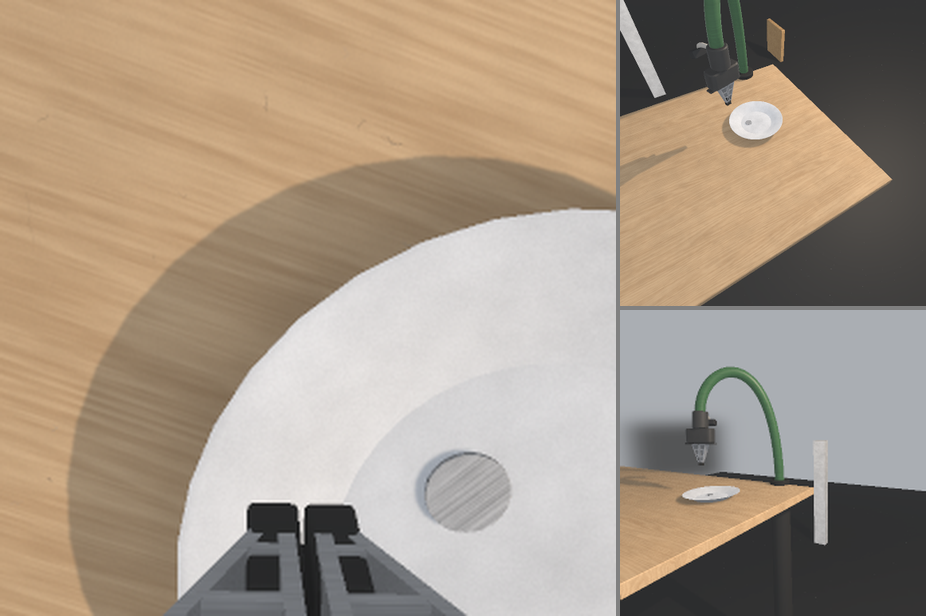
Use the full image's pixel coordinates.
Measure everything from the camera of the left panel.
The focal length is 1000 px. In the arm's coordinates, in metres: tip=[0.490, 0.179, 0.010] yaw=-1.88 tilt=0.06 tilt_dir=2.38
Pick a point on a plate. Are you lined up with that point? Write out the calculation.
Plate: at (612, 453)
Going straight down, the gripper lands at: (294, 372)
Offset right in the picture ≈ 0.094 m
Offset up in the picture ≈ -0.027 m
Picture right, in the arm's axes = (cos(yaw), sin(yaw)) = (cos(-1.88), sin(-1.88)) = (-0.304, -0.953)
Picture up, in the arm's axes = (-sin(yaw), cos(yaw)) = (0.953, -0.304)
Move = offset right · picture right + offset up · picture up = 0.094 · (-0.304, -0.953) + (-0.027) · (0.953, -0.304) = (-0.054, -0.081) m
Goal = tip + move = (0.490, 0.179) + (-0.054, -0.081) = (0.436, 0.098) m
Length of the move = √((-0.054)² + (-0.081)²) = 0.097 m
Lined up (within 0.02 m)? 0.097 ≥ 0.02, so no
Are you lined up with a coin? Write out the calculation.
Coin: at (467, 492)
Going straight down, the gripper lands at: (294, 372)
Offset right in the picture ≈ 0.052 m
Offset up in the picture ≈ -0.040 m
Picture right, in the arm's axes = (cos(yaw), sin(yaw)) = (cos(-1.88), sin(-1.88)) = (-0.304, -0.953)
Picture up, in the arm's axes = (-sin(yaw), cos(yaw)) = (0.953, -0.304)
Move = offset right · picture right + offset up · picture up = 0.052 · (-0.304, -0.953) + (-0.040) · (0.953, -0.304) = (-0.054, -0.037) m
Goal = tip + move = (0.490, 0.179) + (-0.054, -0.037) = (0.436, 0.142) m
Length of the move = √((-0.054)² + (-0.037)²) = 0.065 m
Lined up (within 0.02 m)? 0.065 ≥ 0.02, so no
